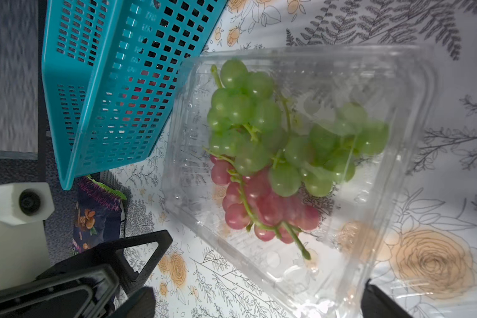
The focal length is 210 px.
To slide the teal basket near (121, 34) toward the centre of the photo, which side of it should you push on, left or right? left
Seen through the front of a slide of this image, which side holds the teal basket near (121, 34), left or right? left
